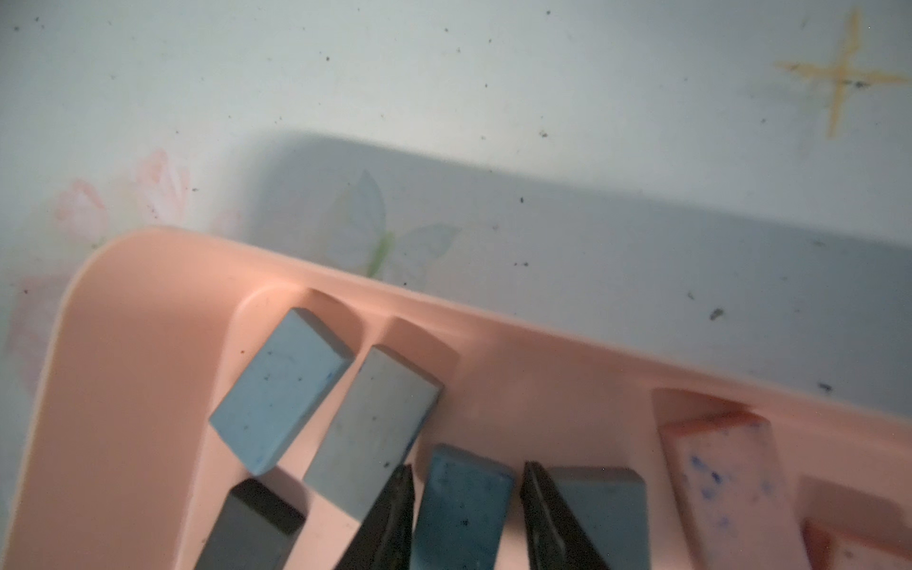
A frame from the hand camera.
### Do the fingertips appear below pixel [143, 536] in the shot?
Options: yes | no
no

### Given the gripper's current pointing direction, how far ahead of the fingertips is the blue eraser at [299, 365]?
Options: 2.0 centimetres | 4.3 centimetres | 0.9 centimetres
2.0 centimetres

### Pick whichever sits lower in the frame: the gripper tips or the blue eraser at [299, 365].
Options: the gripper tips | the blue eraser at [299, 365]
the gripper tips

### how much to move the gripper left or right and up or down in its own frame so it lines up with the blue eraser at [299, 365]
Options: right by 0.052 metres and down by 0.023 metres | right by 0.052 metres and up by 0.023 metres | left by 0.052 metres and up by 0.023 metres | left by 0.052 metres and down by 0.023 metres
left by 0.052 metres and up by 0.023 metres

